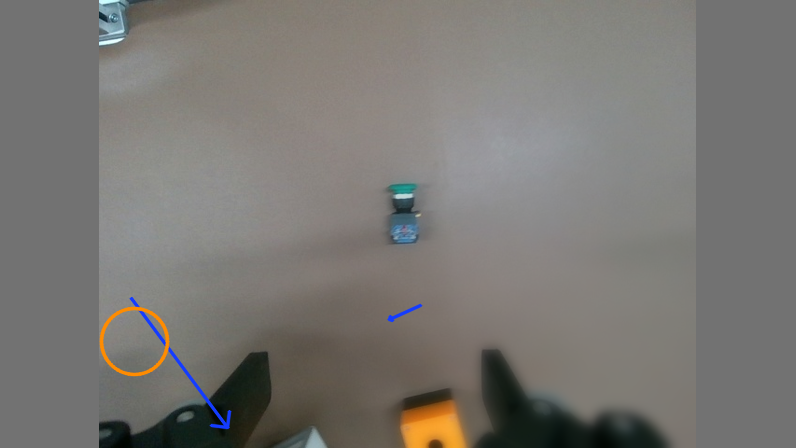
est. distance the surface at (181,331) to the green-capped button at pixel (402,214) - 378 mm
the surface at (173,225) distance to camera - 522 mm
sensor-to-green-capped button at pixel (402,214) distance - 472 mm
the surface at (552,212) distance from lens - 487 mm
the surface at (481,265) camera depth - 499 mm
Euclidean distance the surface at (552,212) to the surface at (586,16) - 258 mm
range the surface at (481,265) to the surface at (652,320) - 245 mm
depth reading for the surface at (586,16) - 463 mm
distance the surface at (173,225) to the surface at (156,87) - 197 mm
